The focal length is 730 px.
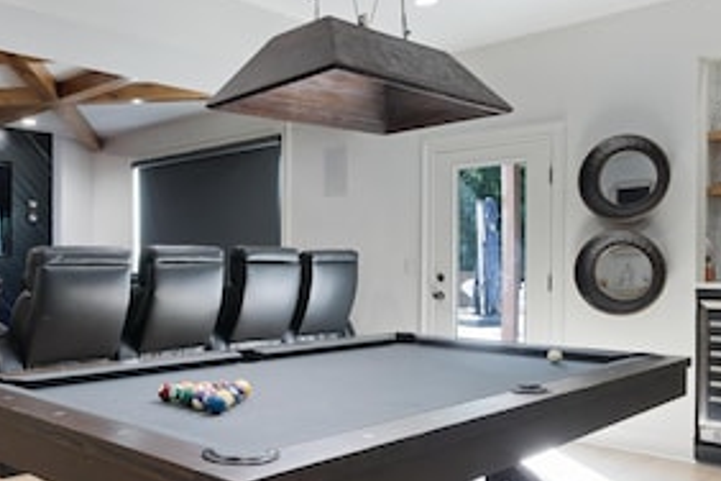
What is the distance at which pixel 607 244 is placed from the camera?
504cm

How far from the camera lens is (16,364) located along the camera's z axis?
151 inches

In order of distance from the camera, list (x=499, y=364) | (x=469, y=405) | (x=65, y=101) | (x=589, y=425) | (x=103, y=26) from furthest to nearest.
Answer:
(x=65, y=101) > (x=103, y=26) > (x=499, y=364) > (x=589, y=425) > (x=469, y=405)

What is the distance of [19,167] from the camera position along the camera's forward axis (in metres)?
8.54

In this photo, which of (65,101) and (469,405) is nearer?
(469,405)

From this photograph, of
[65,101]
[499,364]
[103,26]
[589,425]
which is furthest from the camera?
[65,101]

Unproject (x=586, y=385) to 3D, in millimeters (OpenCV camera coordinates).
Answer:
(687, 462, 2427)

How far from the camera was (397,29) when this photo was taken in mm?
5361

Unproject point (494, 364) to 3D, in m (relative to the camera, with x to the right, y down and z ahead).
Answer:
(0.54, 0.53, 3.18)

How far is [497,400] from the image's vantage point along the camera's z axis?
6.92 ft

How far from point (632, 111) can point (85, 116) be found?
5769 millimetres

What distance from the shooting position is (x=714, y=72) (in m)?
5.21

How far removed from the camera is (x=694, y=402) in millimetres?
4774

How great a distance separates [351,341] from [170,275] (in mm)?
1262

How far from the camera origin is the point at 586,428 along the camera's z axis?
7.92ft

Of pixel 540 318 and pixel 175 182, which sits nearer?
pixel 540 318

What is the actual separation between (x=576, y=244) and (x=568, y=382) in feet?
9.64

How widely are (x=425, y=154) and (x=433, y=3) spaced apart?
1407 mm

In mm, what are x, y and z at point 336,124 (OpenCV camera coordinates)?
(-134, -518, 3403)

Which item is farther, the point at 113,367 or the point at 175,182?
the point at 175,182

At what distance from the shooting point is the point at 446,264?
5.93m

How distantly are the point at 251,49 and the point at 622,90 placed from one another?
7.90 feet

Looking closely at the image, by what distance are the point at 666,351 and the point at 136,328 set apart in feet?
10.7
